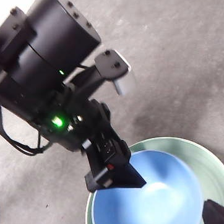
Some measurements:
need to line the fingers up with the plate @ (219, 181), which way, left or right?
right
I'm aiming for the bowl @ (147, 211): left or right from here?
right
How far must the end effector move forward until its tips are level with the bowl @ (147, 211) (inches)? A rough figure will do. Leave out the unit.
8
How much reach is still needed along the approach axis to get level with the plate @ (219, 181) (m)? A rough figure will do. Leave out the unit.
0.20
